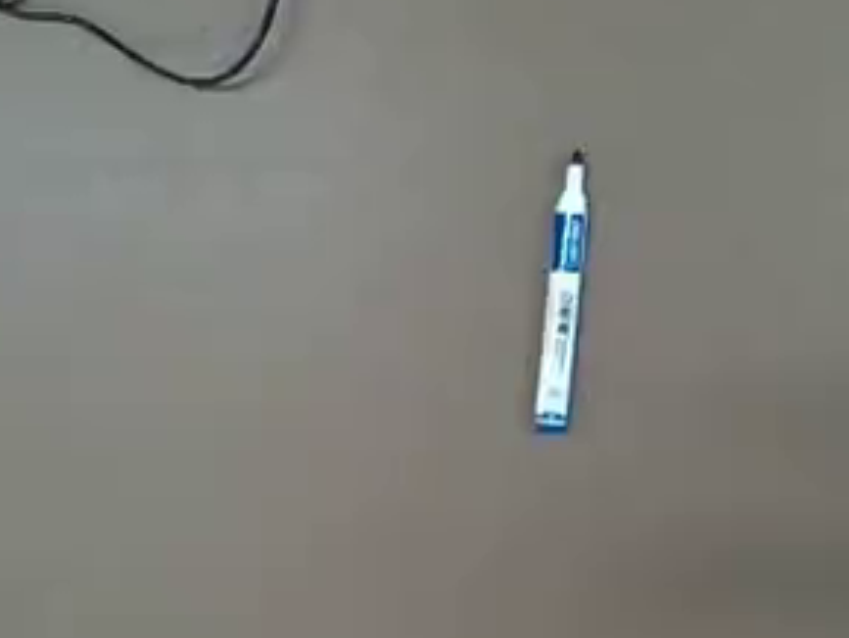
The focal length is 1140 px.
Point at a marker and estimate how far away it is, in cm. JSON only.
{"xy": [571, 210], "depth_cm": 55.3}
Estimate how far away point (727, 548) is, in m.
0.585
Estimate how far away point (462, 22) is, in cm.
54.7
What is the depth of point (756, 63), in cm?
54.5
